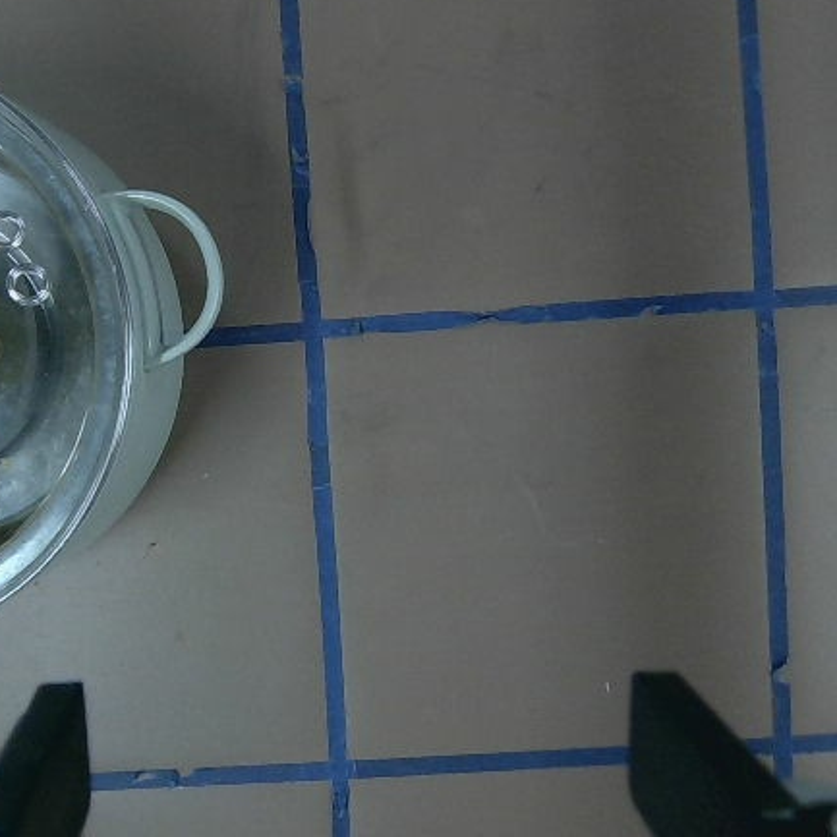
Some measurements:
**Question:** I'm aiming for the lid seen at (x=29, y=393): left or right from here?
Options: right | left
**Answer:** left

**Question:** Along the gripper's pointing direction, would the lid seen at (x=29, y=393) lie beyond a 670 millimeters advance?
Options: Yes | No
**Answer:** No

